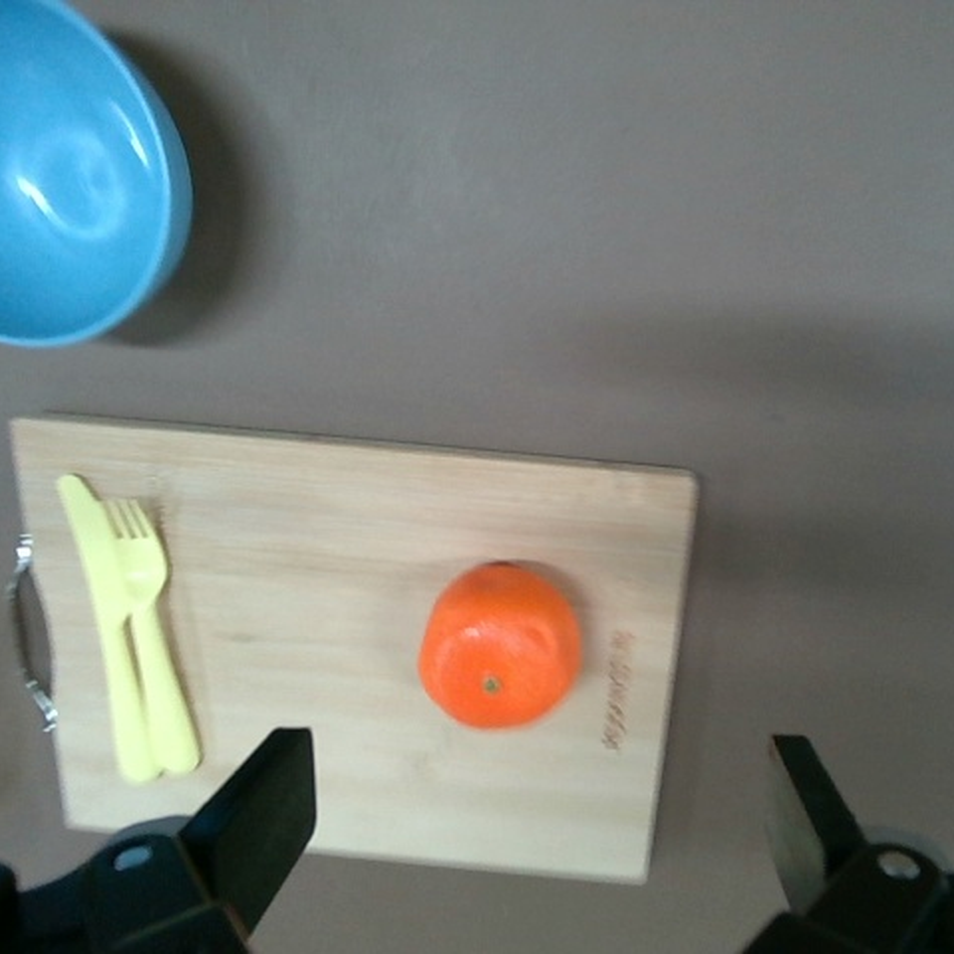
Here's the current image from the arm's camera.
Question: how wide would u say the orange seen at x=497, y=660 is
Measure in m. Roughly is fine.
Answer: Close to 0.07 m.

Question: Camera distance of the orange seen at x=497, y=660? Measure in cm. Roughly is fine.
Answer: Estimated at 33 cm.

